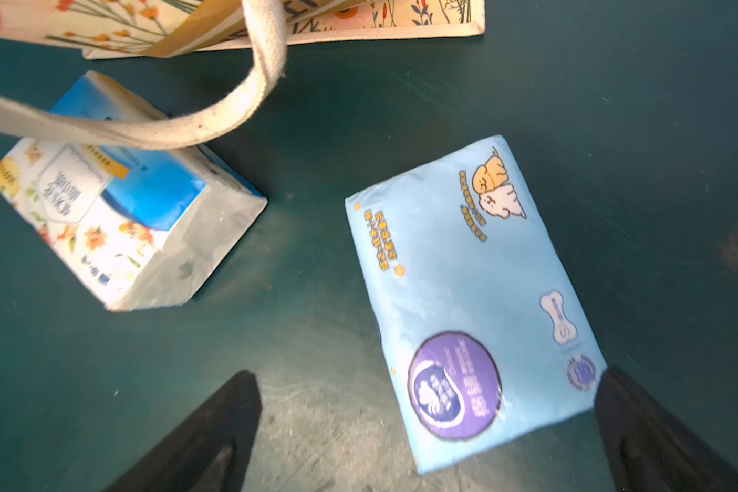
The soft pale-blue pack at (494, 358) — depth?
Approx. 17.4 centimetres.

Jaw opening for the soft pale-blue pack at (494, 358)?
Approx. 10.0 centimetres.

